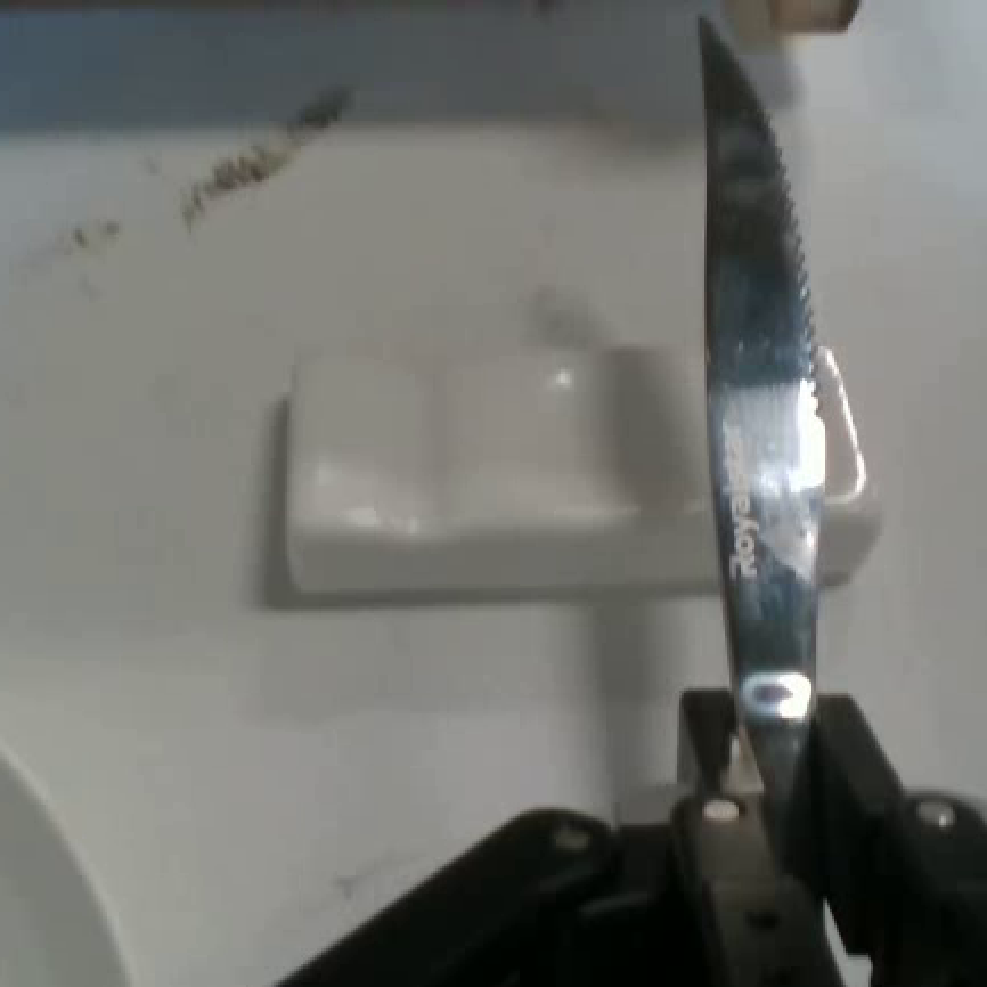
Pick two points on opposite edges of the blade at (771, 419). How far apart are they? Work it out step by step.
Real size ≈ 1.5 cm
Edge pixels: (709, 423), (821, 417)
Size in the image = √((821 - 709)² + (423 - 417)²) = 112 px
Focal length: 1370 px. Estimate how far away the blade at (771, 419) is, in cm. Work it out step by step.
Distance = focal length × real size / size in the image = 1370 × 1.5 / 112 = 18.3 cm
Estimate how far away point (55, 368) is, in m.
0.257
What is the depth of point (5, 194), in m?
0.273
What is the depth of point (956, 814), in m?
0.141
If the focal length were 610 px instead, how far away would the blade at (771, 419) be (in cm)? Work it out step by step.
Distance = focal length × real size / size in the image = 610 × 1.5 / 112 = 8.2 cm
